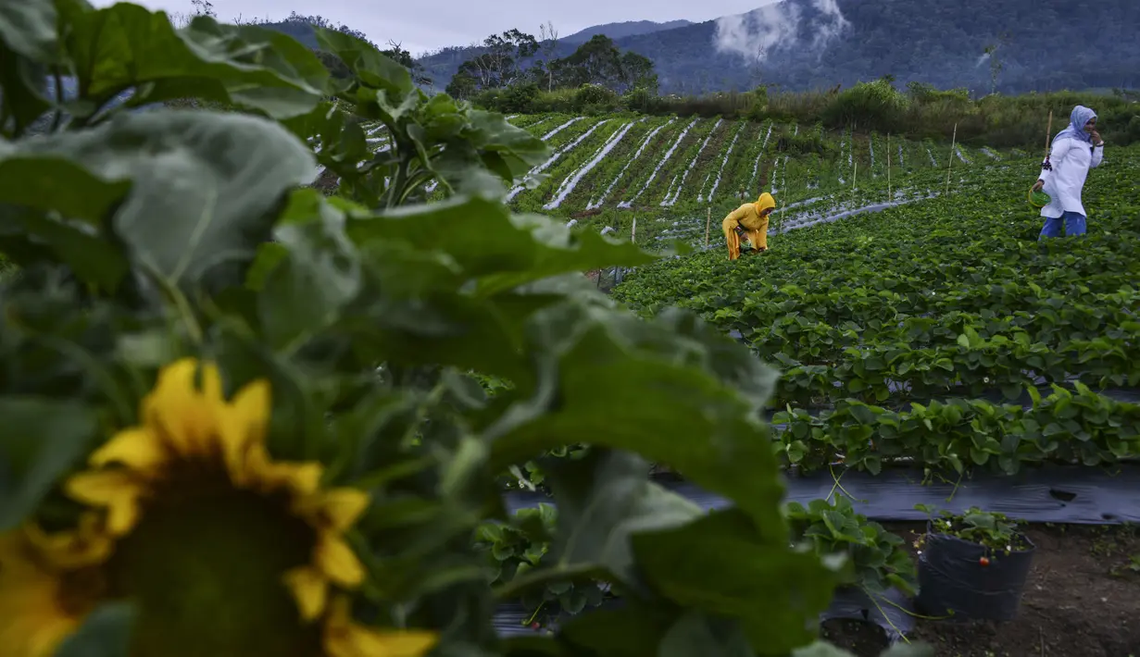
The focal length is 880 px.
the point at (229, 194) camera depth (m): 1.7
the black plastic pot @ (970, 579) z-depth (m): 2.6
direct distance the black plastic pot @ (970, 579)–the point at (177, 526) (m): 2.1
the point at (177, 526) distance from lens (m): 1.7
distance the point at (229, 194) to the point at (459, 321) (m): 0.5
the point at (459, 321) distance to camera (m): 1.7
